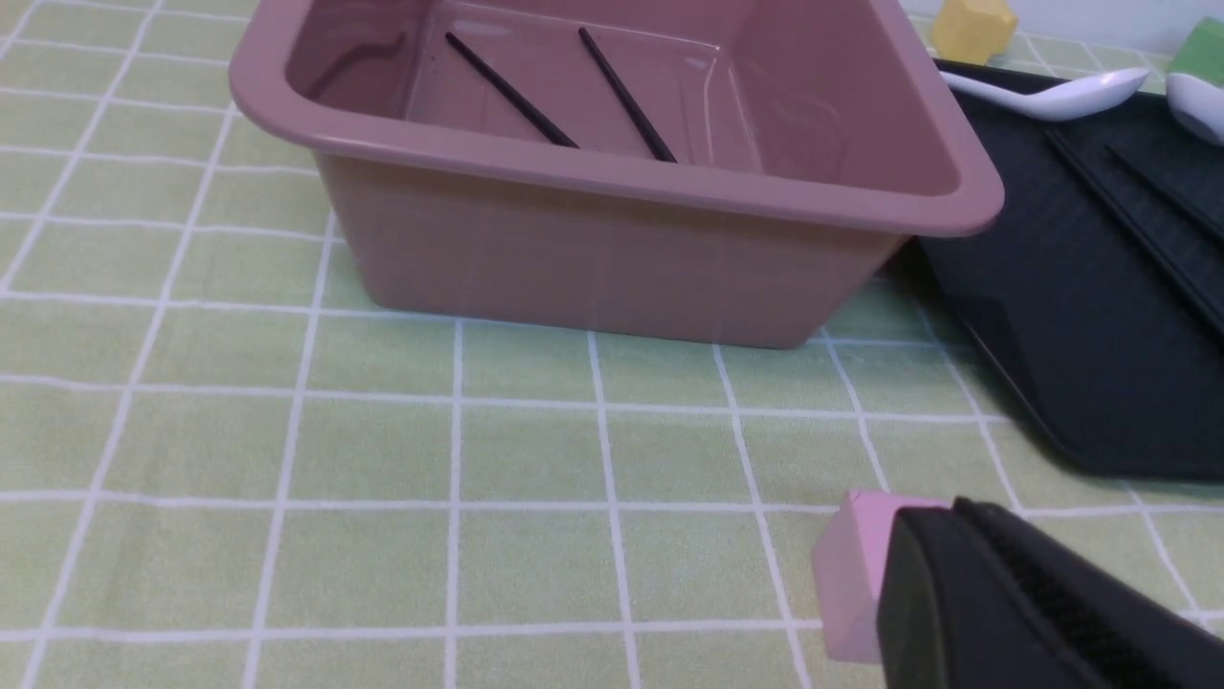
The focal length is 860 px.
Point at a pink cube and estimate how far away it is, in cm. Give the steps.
Pixel: (852, 546)
Endpoints: (826, 650), (894, 495)
Size in the image = √((894 - 826)² + (650 - 495)²) = 169 px
True size ≈ 4.7 cm
Distance = focal length · true size / size in the image = 860 · 4.7 / 169 = 23.9 cm
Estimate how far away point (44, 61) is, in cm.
35.5
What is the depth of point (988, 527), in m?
0.107
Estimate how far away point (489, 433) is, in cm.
27.0
